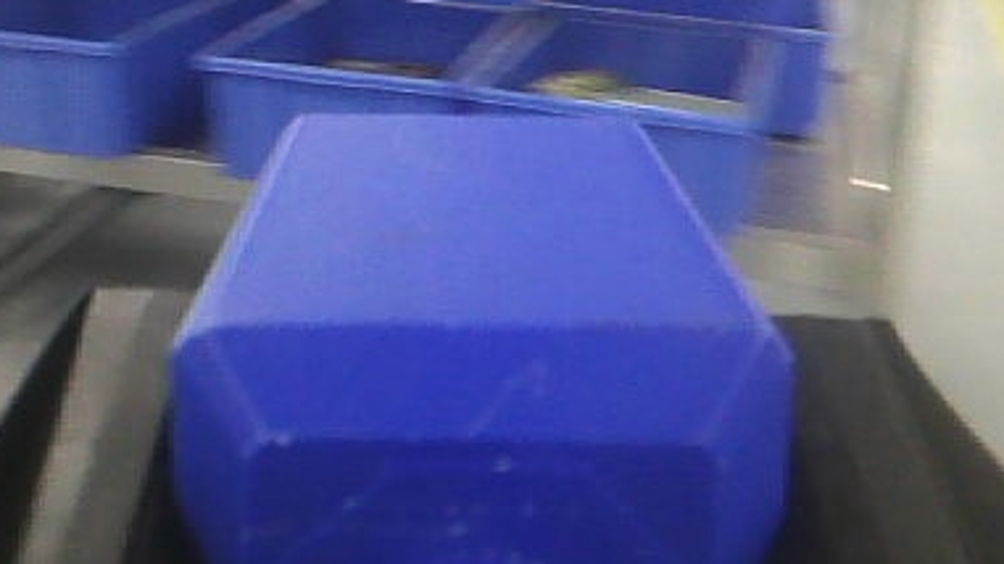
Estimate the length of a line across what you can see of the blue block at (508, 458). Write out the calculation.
Real span ≈ 4.2 cm
Edges: (174, 449), (782, 467)
Span in pixels = √((782 - 174)² + (467 - 449)²) = 608 px
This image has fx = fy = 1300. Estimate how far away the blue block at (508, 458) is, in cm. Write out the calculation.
Distance = focal length × real span / span in pixels = 1300 × 4.2 / 608 = 9.0 cm
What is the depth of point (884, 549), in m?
0.080
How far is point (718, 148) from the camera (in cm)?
156.7
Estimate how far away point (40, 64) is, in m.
1.830
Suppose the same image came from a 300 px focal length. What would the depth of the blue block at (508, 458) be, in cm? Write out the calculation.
Distance = focal length × real span / span in pixels = 300 × 4.2 / 608 = 2.1 cm
